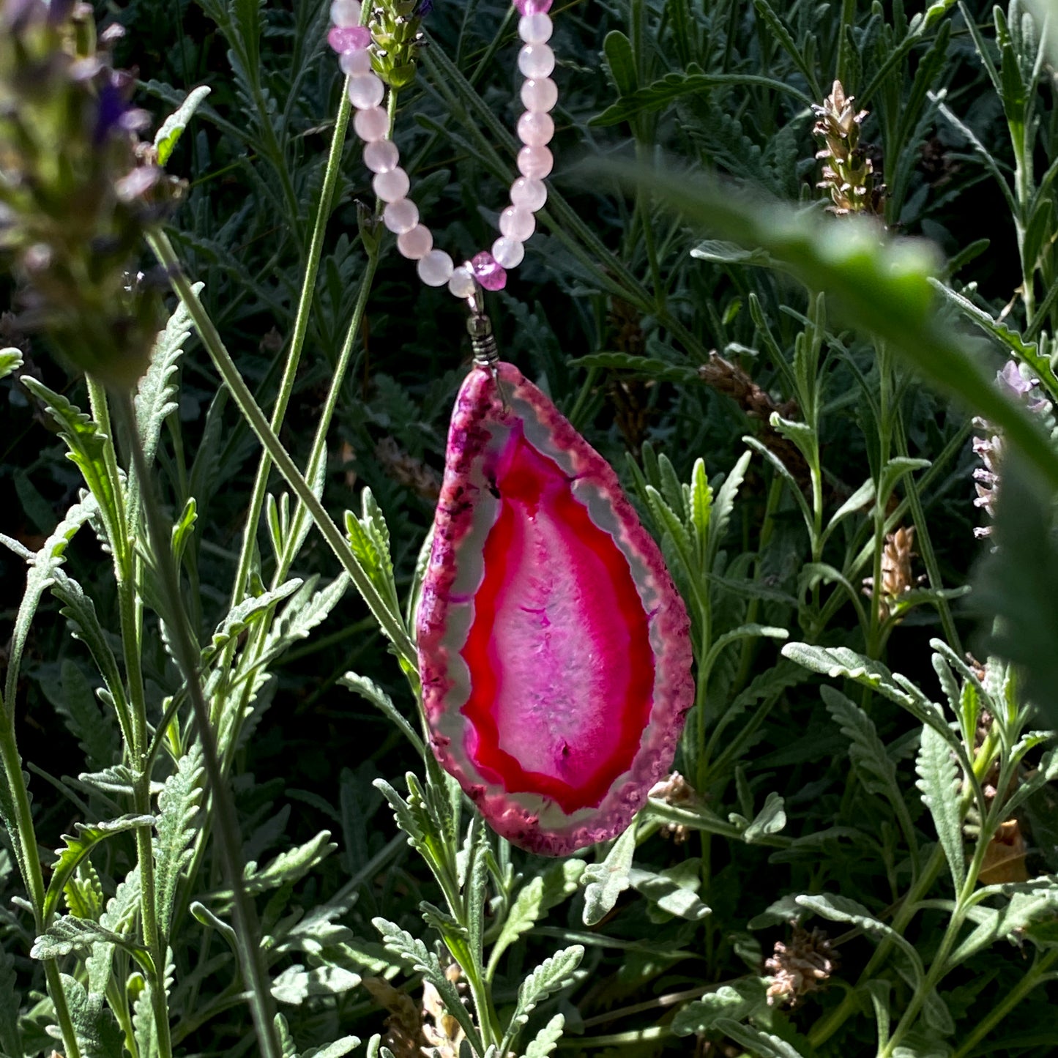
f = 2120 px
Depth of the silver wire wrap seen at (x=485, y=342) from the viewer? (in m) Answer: 0.282
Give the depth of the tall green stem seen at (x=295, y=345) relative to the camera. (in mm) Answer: 285
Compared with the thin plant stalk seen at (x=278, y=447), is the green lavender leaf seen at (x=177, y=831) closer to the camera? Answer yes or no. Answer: No
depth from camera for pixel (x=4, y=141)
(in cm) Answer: 18.4
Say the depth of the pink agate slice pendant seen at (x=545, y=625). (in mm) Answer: 290
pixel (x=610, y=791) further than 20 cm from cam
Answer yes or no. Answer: Yes
